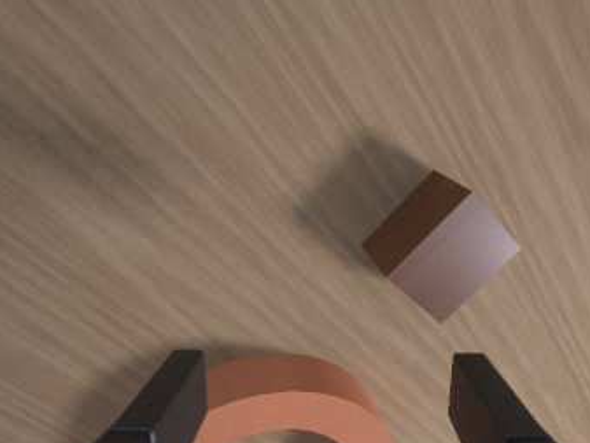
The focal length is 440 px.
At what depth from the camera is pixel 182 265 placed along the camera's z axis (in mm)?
164

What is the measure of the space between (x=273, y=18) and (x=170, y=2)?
1.17 inches

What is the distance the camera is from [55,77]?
136 mm

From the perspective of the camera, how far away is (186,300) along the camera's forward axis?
169mm

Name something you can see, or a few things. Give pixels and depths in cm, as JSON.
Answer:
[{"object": "block", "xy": [440, 246], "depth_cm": 14.8}]

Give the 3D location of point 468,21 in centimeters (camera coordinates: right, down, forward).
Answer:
(5.8, -6.6, 15.2)

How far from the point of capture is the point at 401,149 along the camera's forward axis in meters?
0.164

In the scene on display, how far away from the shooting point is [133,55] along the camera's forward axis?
0.453ft

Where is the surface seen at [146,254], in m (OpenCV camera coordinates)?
(-0.053, 0.012, 0.160)

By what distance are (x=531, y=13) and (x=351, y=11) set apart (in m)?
0.065

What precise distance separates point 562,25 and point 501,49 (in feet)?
0.079

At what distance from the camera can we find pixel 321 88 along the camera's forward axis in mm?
151

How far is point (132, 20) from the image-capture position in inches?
5.31

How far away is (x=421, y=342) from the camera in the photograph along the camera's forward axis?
0.199 metres
